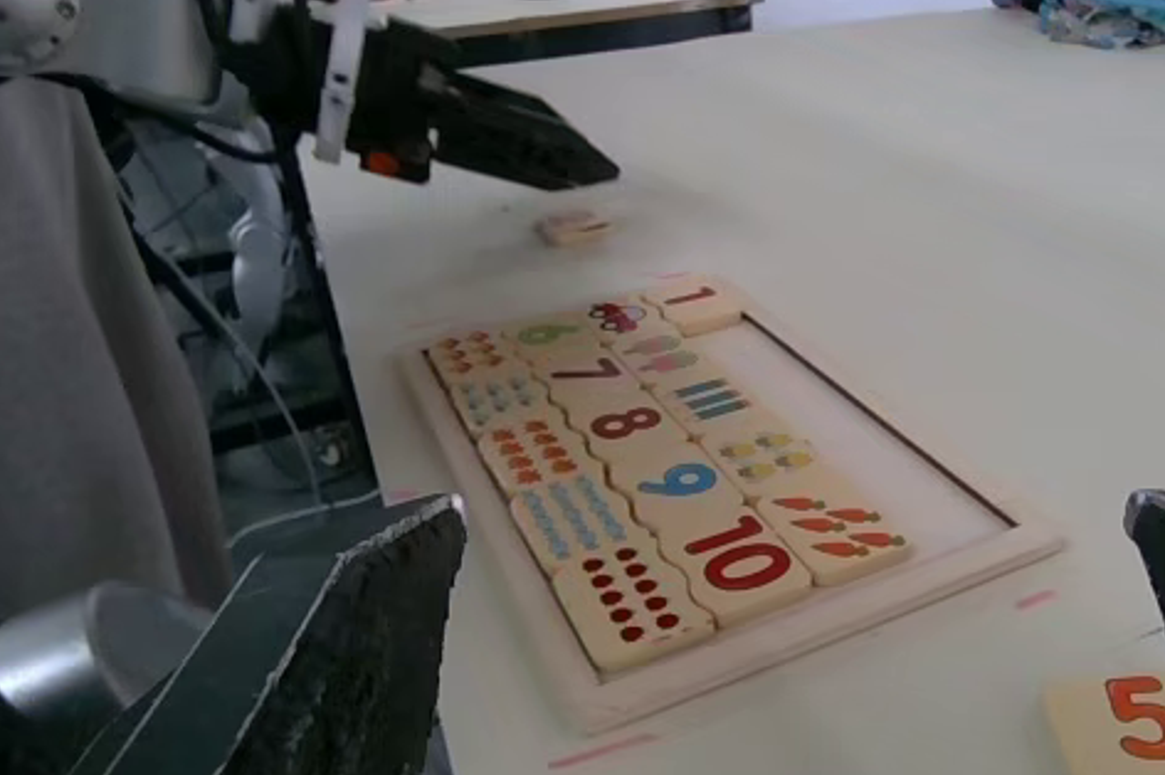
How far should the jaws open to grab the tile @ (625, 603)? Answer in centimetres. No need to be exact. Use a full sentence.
The width across the tile @ (625, 603) works out to 3 cm.
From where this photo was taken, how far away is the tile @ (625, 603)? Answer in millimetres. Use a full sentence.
Looking through the camera, the tile @ (625, 603) is about 222 mm away.
